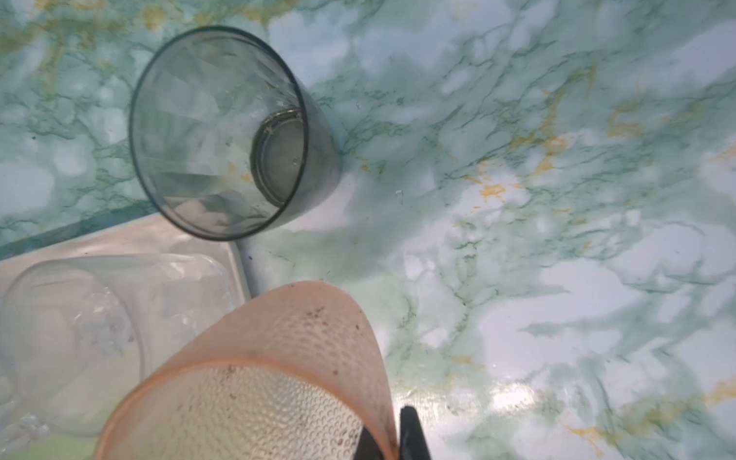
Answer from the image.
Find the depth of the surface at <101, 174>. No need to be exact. Around 231 mm
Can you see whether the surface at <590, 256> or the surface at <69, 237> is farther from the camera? The surface at <69, 237>
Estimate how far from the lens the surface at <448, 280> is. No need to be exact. Around 190 mm
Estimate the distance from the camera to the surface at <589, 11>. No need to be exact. Around 166 mm
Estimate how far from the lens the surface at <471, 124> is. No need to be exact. Around 181 mm
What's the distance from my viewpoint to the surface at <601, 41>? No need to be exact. Around 165 mm
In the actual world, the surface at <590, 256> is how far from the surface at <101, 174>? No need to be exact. Around 309 mm
